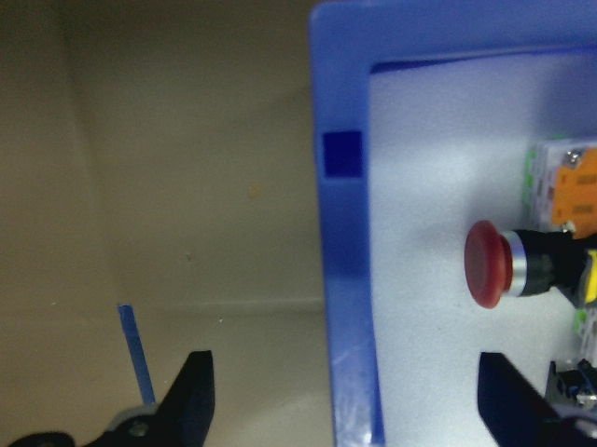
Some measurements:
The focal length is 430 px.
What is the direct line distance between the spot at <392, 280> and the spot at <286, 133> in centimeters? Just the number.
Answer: 9.4
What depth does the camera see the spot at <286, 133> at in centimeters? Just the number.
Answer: 22.7
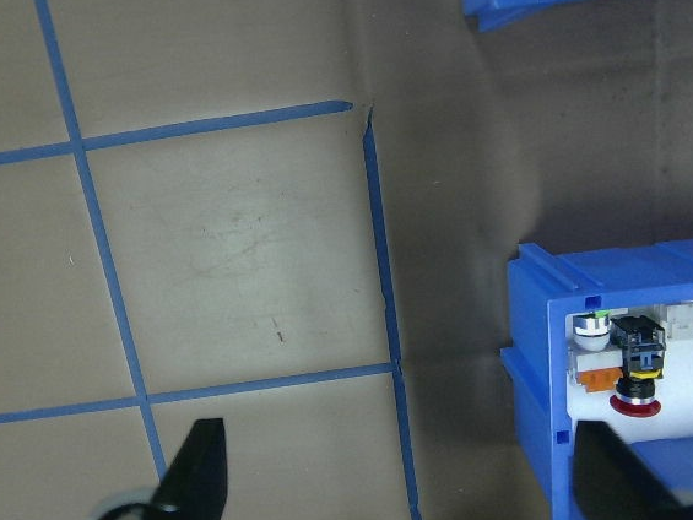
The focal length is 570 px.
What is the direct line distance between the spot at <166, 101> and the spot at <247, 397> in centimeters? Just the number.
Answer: 27.6
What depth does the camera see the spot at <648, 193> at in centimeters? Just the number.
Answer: 48.0
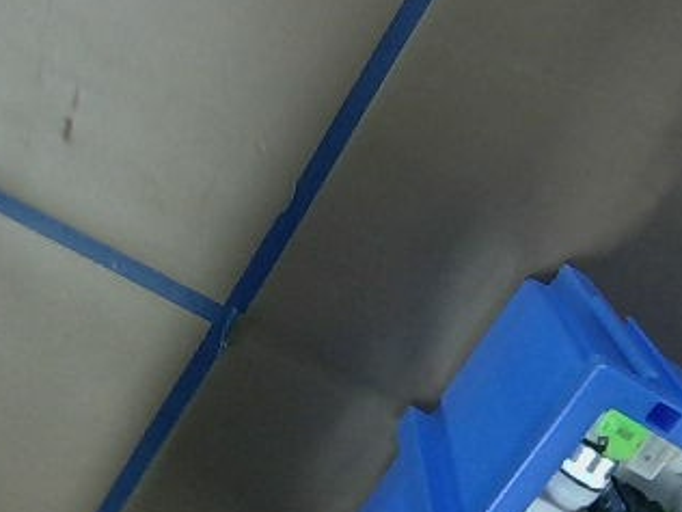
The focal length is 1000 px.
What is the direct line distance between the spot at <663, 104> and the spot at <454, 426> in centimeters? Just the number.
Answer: 16.6
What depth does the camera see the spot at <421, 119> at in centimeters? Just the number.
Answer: 43.2
